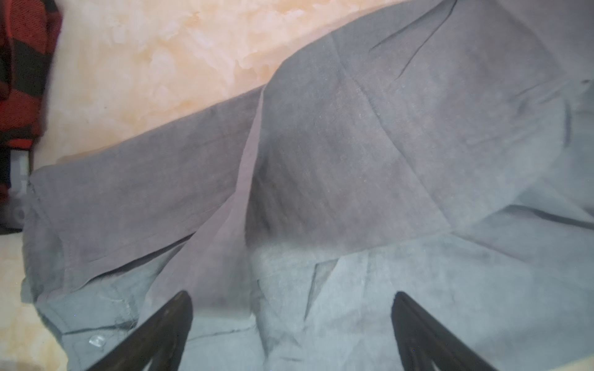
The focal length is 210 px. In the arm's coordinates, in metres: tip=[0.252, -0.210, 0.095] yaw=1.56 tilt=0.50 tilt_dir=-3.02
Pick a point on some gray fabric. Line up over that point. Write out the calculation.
Gray fabric: pixel (401, 169)
Where the gripper would land: (294, 252)
Offset right in the picture ≈ 0.083 m
Offset up in the picture ≈ 0.064 m
Picture right, in the arm's axes = (cos(yaw), sin(yaw)) = (cos(1.56), sin(1.56)) = (0.011, 1.000)
Picture up, in the arm's axes = (-sin(yaw), cos(yaw)) = (-1.000, 0.011)
Move = offset right * picture right + offset up * picture up = 0.083 * (0.011, 1.000) + 0.064 * (-1.000, 0.011) = (-0.063, 0.084) m
Target = tip + move = (0.252, -0.210) + (-0.063, 0.084) = (0.189, -0.126) m
Length of the move = sqrt((-0.063)^2 + 0.084^2) = 0.105 m
Lined up already (within 0.02 m)? 0.105 >= 0.02, so no
